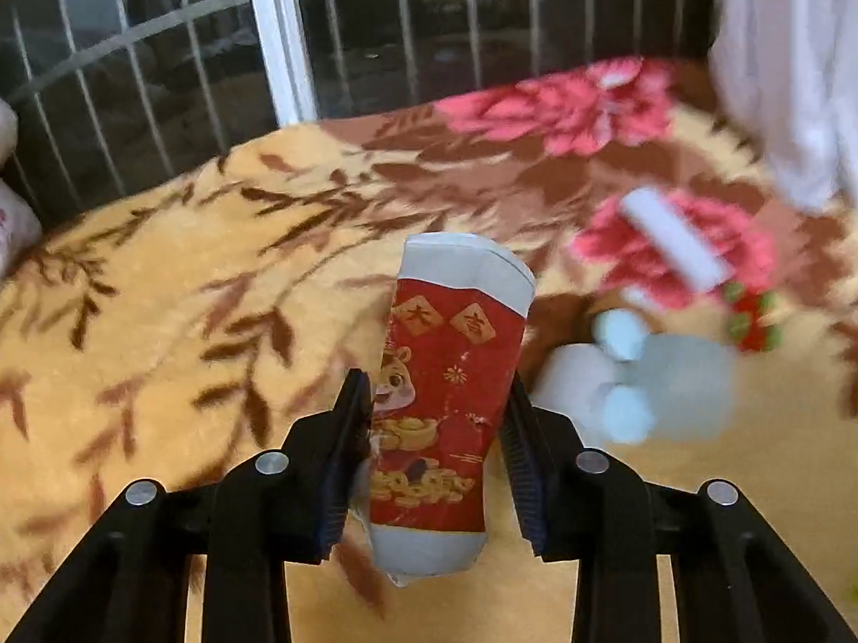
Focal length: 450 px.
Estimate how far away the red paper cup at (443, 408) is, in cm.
9.1
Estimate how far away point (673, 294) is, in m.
0.307
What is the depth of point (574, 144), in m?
0.489
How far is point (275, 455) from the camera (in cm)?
7.9
